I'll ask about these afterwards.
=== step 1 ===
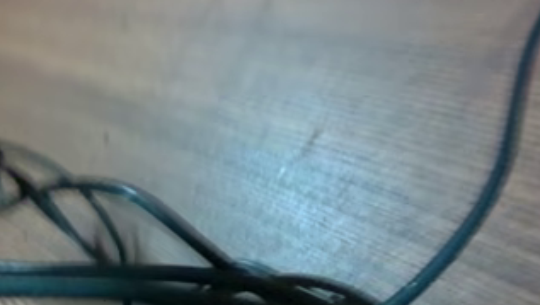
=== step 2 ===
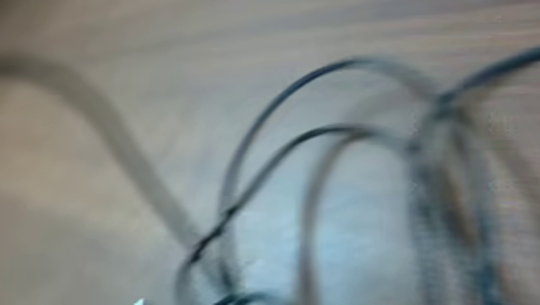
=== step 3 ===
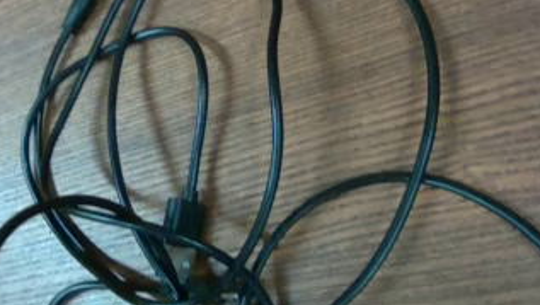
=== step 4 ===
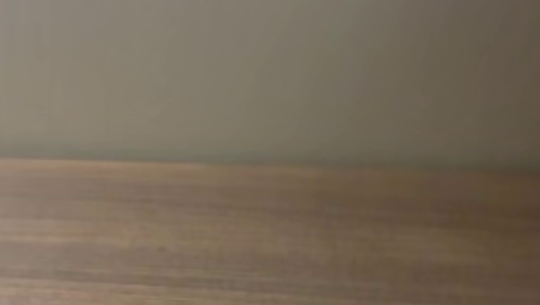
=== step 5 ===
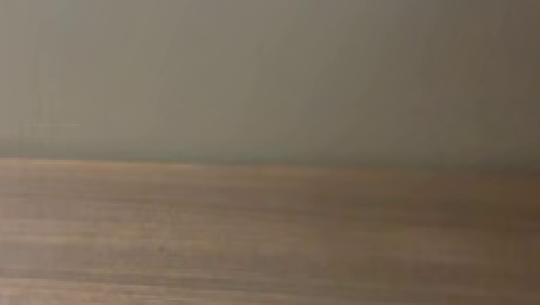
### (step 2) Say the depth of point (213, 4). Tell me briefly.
40.1 cm from the camera.

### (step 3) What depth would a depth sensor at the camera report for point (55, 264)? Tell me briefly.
Roughly 21.2 cm.

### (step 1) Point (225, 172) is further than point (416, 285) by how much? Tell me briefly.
Close to 6.3 cm.

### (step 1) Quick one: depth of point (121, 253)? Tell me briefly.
25.5 cm or so.

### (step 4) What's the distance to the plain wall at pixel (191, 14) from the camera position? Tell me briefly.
The camera is 57.8 cm from the plain wall at pixel (191, 14).

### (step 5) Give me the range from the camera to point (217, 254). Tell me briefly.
That's 45.9 cm.

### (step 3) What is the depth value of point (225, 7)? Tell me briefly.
Point (225, 7) sits about 20.8 cm away.

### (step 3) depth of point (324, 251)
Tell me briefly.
18.2 cm, roughly.

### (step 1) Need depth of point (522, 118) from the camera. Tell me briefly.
About 19.3 cm.

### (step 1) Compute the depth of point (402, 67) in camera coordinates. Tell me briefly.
Around 22.5 cm.

